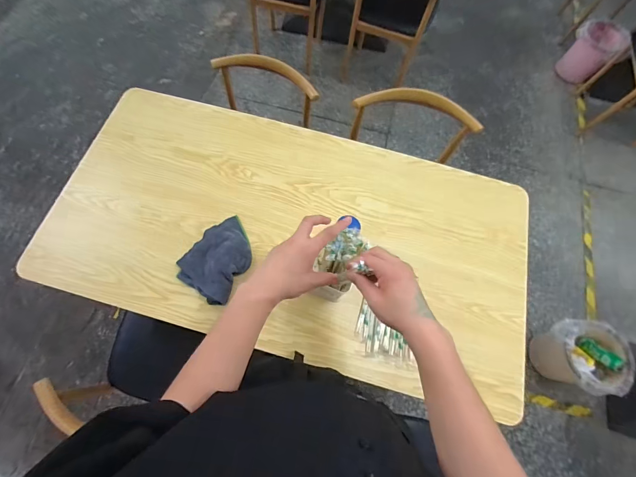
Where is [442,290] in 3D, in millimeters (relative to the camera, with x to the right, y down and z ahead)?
(295, 122, 795)

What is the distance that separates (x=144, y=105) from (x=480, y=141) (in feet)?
5.219

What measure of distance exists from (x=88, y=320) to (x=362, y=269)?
4.538 feet

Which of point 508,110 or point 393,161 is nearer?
point 393,161

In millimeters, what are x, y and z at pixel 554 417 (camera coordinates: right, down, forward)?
(934, 708, 1358)

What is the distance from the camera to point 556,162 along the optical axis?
170.1 cm

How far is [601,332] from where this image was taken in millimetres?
1266

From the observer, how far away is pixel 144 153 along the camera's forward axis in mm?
820

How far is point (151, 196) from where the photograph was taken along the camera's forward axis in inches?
30.99

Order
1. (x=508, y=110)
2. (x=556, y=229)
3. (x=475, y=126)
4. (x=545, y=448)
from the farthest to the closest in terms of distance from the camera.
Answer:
(x=508, y=110) > (x=556, y=229) > (x=545, y=448) > (x=475, y=126)

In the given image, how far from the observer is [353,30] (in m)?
1.520

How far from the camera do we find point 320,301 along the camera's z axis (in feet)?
2.417

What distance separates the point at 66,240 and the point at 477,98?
197.5 cm

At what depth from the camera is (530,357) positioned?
56.49 inches

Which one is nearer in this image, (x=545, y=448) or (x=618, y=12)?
(x=545, y=448)

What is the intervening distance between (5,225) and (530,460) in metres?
2.391

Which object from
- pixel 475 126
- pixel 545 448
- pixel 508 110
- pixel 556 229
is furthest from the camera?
pixel 508 110

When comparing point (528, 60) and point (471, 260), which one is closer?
point (471, 260)

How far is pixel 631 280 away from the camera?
1.634 metres

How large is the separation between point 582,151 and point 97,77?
100.15 inches

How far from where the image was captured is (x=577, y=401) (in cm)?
135.6

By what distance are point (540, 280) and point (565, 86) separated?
3.737 ft

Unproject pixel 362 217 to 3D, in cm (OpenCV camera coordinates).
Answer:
(11.0, -5.3, 81.5)
